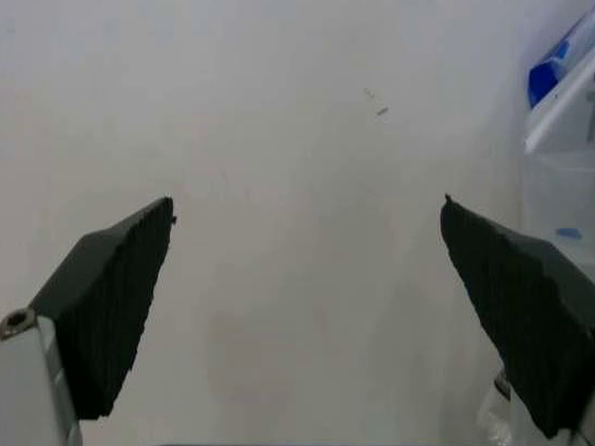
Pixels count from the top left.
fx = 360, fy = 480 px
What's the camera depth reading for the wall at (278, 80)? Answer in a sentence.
The estimated depth of the wall at (278, 80) from the camera is 0.342 metres.

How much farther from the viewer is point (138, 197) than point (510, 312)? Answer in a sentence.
With point (510, 312) set to zero depth, point (138, 197) sits at 0.256 metres.

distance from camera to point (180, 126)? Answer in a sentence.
Point (180, 126) sits 0.342 metres from the camera.

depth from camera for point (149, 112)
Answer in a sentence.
Point (149, 112) has a depth from the camera of 0.336 metres.

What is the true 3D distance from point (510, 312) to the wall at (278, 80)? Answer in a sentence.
As the crow flies, point (510, 312) to the wall at (278, 80) is 0.283 metres.

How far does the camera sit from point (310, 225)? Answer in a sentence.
The distance from the camera to point (310, 225) is 0.376 metres.

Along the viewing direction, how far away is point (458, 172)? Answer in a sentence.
Point (458, 172) lies at roughly 0.377 metres from the camera.

